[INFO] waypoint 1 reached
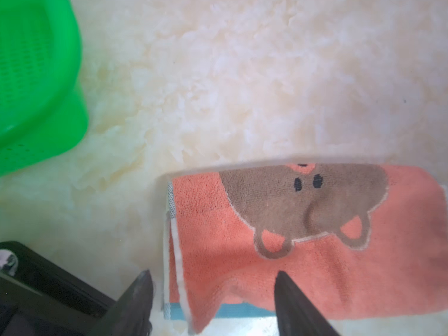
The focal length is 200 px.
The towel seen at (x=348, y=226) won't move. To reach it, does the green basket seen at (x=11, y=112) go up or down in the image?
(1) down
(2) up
(1)
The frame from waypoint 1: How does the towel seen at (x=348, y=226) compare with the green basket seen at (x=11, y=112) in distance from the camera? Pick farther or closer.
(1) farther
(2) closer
(1)
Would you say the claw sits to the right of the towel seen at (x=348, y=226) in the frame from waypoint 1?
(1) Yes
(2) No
(2)
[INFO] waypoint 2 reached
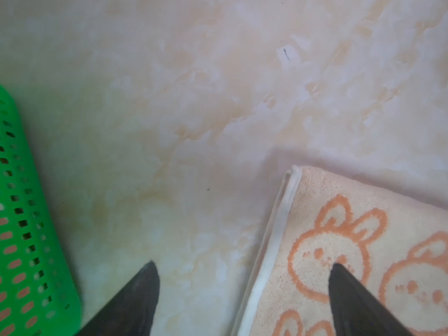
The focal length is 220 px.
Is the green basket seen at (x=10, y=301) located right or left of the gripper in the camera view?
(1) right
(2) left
(2)
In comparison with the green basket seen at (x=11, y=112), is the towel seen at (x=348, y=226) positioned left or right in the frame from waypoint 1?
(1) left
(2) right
(2)
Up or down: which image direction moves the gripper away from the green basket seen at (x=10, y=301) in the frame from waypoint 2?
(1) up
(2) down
(1)
